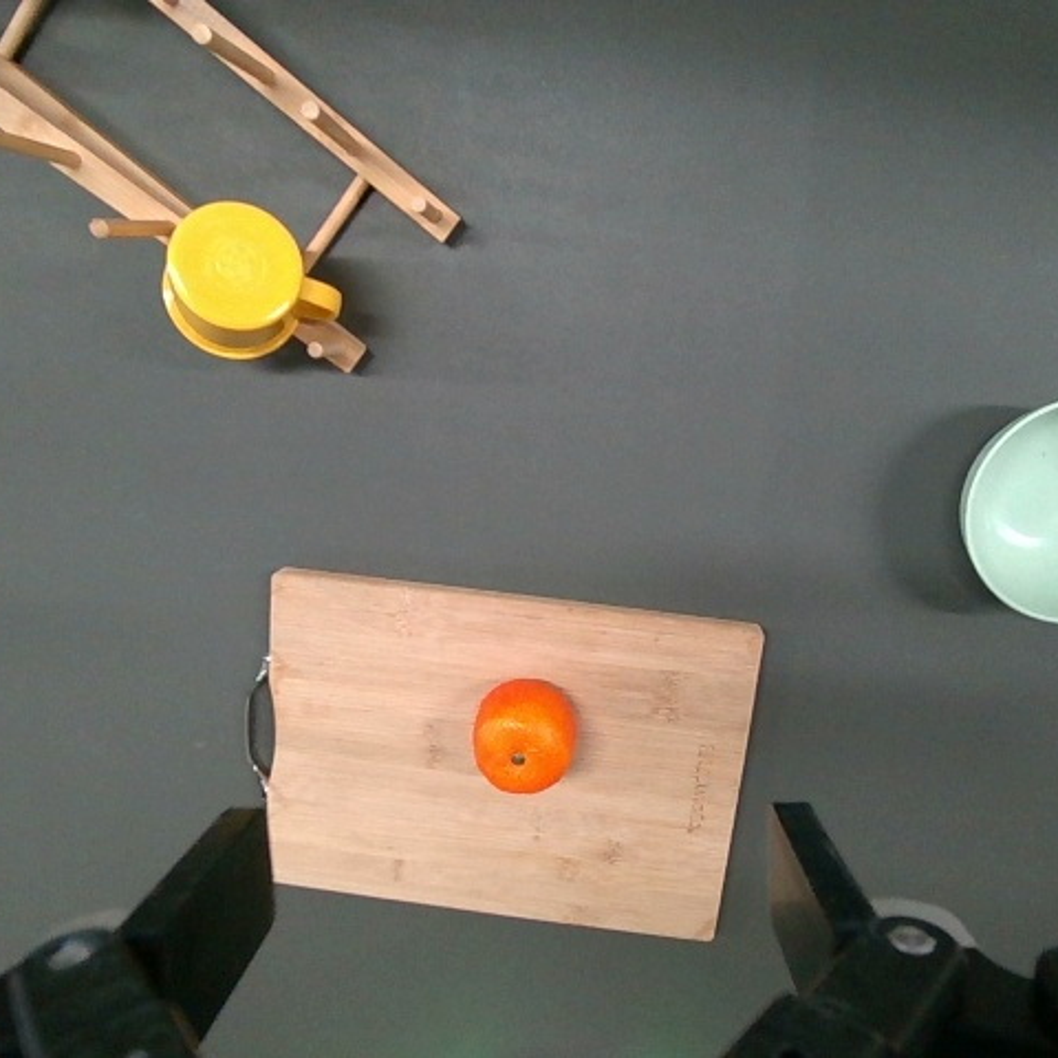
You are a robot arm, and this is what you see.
If the orange seen at (523, 728) and the cutting board seen at (382, 805) were each laid flat in a case, which would need the shorter case, the orange seen at (523, 728) or the cutting board seen at (382, 805)?
Answer:
the orange
The orange seen at (523, 728) is smaller than the cutting board seen at (382, 805) in real life: false or true?
Answer:
true
